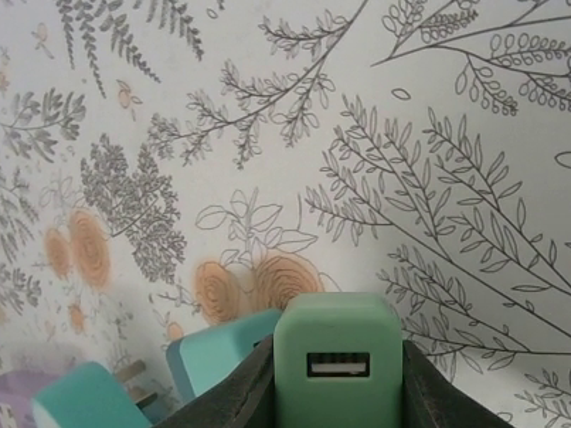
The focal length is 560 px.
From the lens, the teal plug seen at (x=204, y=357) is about 187mm away.
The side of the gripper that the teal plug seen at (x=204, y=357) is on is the left.
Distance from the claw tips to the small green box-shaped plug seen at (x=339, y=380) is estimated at 37mm.
